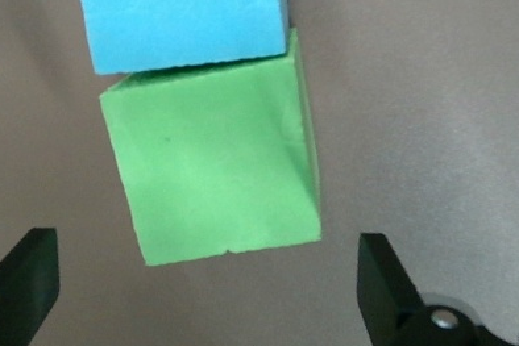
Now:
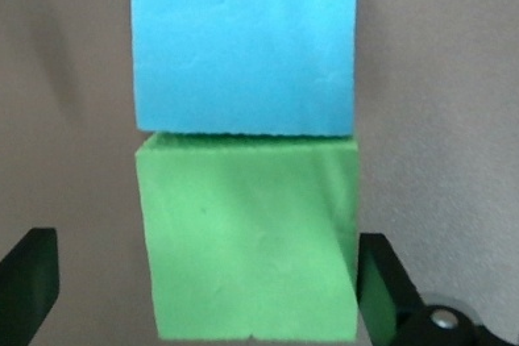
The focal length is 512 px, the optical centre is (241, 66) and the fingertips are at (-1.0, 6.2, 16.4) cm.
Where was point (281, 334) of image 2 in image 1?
[253, 245]
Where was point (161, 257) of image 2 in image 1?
[137, 189]
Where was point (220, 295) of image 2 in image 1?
[194, 216]
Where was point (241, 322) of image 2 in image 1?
[217, 239]
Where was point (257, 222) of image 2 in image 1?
[216, 143]
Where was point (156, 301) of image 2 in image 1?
[138, 233]
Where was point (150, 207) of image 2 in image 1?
[120, 143]
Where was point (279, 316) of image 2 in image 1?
[250, 227]
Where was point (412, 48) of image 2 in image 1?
out of view
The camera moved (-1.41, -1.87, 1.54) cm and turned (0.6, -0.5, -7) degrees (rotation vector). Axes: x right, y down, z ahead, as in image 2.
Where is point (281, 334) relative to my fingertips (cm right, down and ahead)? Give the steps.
Same point in image 1: (253, 245)
Lens distortion: small
Without the rotation = (253, 245) rotated by (-0.6, 0.5, 7) degrees = (235, 251)
Parallax in y = 251 - 334 = -83 px
Pixels from centre = 251 - 66 = 185 px
Depth = (focal length * move down - pixels from centre * move ahead) / parallax = (512 * (-1.87) - 185 * 1.54) / (-83) = (-957.44 - 284.9) / (-83) = -1242.34 / (-83) = 15.0 cm
Right of the camera = (x - centre x) * depth / focal length = (281 - 241) * 15.0 / 512 = 1.2 cm
Down from the camera = (y - centre y) * depth / focal length = (334 - 66) * 15.0 / 512 = 7.9 cm
Offset = (right, down, depth) - fingertips = (1.2, 7.9, 15.0) - (-1.0, 6.2, 16.4) = (2.2, 1.7, -1.4) cm
Would the fingertips close on that exact spot? maybe
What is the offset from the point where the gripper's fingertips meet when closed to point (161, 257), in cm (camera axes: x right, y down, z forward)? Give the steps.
Same point in image 1: (137, 189)
Lens distortion: small
Without the rotation = (137, 189) rotated by (-0.6, 0.5, 7) degrees = (127, 181)
Parallax in y = 181 - 257 = -76 px
Pixels from centre = 181 - 66 = 115 px
Depth = (focal length * move down - pixels from centre * move ahead) / parallax = (512 * (-1.87) - 115 * 1.54) / (-76) = (-957.44 - 177.1) / (-76) = -1134.54 / (-76) = 14.9 cm
Right of the camera = (x - centre x) * depth / focal length = (161 - 241) * 14.9 / 512 = -2.3 cm
Down from the camera = (y - centre y) * depth / focal length = (257 - 66) * 14.9 / 512 = 5.6 cm
Offset = (right, down, depth) - fingertips = (-2.3, 5.6, 14.9) - (-1.0, 6.2, 16.4) = (-1.3, -0.6, -1.5) cm
Would the fingertips close on that exact spot? yes
